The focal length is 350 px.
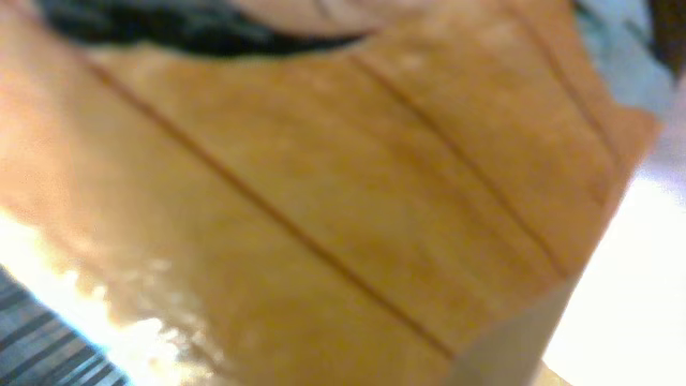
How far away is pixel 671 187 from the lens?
158 millimetres

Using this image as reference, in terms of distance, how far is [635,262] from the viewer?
181 millimetres

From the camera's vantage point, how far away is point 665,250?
170 millimetres

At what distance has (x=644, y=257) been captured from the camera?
17.7 cm

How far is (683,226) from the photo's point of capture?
0.162 meters
